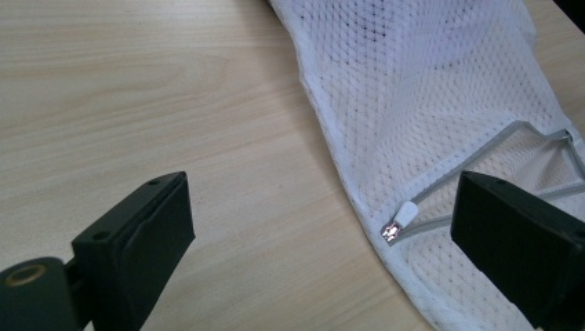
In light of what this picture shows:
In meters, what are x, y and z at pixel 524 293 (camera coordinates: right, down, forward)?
(0.055, 0.030, 0.070)

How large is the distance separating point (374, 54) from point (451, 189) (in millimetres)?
108

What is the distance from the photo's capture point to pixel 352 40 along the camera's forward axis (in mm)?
203

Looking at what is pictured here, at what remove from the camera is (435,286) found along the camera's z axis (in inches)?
6.74

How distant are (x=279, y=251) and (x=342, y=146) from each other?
7.3cm

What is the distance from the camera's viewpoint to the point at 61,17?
16.8 cm

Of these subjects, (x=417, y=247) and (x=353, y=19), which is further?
(x=353, y=19)

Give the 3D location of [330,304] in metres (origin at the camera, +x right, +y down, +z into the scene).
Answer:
(0.019, 0.070, 0.151)

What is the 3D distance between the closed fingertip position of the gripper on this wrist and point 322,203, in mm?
63

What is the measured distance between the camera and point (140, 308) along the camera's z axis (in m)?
0.067

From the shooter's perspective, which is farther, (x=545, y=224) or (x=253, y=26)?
(x=253, y=26)

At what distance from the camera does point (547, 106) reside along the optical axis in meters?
0.269

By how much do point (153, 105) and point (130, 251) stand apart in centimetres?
12.1

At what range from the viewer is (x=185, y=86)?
0.579 feet

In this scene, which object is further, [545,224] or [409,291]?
[409,291]

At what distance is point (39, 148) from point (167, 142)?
55mm

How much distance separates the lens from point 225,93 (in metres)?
0.184

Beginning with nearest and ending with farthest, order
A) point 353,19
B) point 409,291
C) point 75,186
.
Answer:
point 75,186 < point 409,291 < point 353,19

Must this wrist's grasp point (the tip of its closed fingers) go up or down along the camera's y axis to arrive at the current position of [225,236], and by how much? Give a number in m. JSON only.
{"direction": "down", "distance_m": 0.028}

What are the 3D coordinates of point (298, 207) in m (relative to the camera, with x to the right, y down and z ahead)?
(0.003, 0.023, 0.168)

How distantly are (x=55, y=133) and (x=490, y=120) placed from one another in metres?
0.290

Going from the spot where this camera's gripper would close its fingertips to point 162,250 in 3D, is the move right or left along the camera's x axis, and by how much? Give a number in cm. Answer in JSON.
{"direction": "left", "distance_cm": 4.4}

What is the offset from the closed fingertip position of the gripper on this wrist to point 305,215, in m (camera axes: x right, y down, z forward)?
(-0.002, 0.020, 0.054)

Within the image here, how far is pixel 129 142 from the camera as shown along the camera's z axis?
15.1 centimetres

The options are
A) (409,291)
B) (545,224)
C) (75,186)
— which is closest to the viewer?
(545,224)

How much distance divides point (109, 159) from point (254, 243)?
0.082 m

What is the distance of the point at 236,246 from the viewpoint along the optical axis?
0.148 metres
